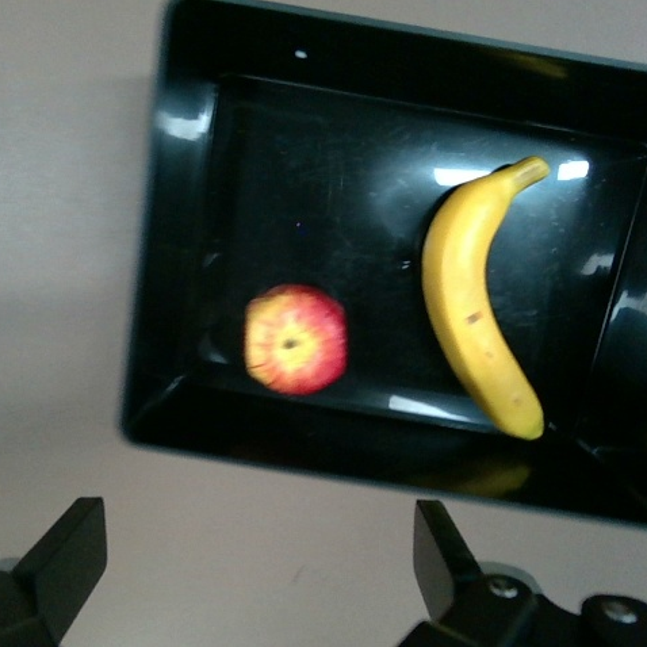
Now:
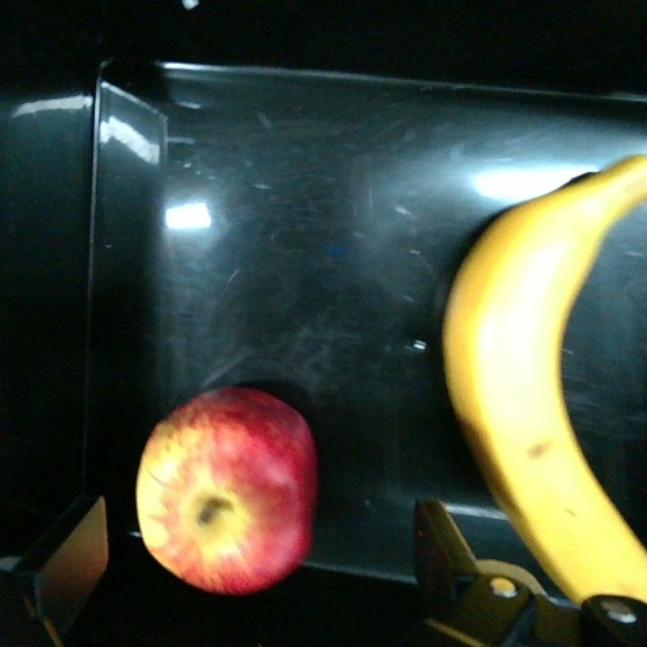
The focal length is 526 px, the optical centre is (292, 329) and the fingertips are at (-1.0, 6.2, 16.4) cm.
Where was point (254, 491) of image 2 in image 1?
[318, 331]
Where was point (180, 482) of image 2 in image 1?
[277, 324]
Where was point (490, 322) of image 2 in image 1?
[450, 245]
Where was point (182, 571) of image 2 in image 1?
[272, 378]
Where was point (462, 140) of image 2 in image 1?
[438, 141]
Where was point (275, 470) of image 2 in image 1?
[329, 321]
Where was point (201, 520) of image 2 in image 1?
[286, 348]
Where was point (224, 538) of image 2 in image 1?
[298, 359]
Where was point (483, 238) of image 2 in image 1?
[447, 200]
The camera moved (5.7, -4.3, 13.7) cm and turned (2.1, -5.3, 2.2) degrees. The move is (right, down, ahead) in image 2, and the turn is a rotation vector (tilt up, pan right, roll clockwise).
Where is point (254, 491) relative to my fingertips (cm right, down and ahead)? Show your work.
In image 1: (318, 331)
Lens distortion: small
Without the rotation = (318, 331) rotated by (-2.1, 5.3, -2.2) degrees = (368, 348)
Disparity in y = 348 - 491 = -143 px
Pixels from centre = 348 - 329 = 19 px
Depth = (focal length * move down - pixels from centre * move ahead) / disparity = (526 * (-4.3) - 19 * 13.7) / (-143) = (-2261.8 - 260.3) / (-143) = -2522.1 / (-143) = 17.6 cm
Right of the camera = (x - centre x) * depth / focal length = (254 - 292) * 17.6 / 526 = -1.3 cm
Down from the camera = (y - centre y) * depth / focal length = (491 - 329) * 17.6 / 526 = 5.4 cm
Offset = (right, down, depth) - fingertips = (-1.3, 5.4, 17.6) - (-1.0, 6.2, 16.4) = (-0.3, -0.8, 1.2) cm
Between the fingers? maybe
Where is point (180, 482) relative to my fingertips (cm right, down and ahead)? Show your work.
In image 1: (277, 324)
Lens distortion: small
Without the rotation = (277, 324) rotated by (-2.1, 5.3, -2.2) degrees = (326, 343)
Disparity in x = 326 - 180 = 146 px
Pixels from centre = 326 - 292 = 34 px
Depth = (focal length * move right - pixels from centre * move ahead) / disparity = (526 * 5.7 - 34 * 13.7) / 146 = (2998.2 - 465.8) / 146 = 2532.4 / 146 = 17.3 cm
Right of the camera = (x - centre x) * depth / focal length = (180 - 292) * 17.3 / 526 = -3.7 cm
Down from the camera = (y - centre y) * depth / focal length = (482 - 329) * 17.3 / 526 = 5.0 cm
Offset = (right, down, depth) - fingertips = (-3.7, 5.0, 17.3) - (-1.0, 6.2, 16.4) = (-2.7, -1.2, 0.9) cm
Between the fingers? maybe
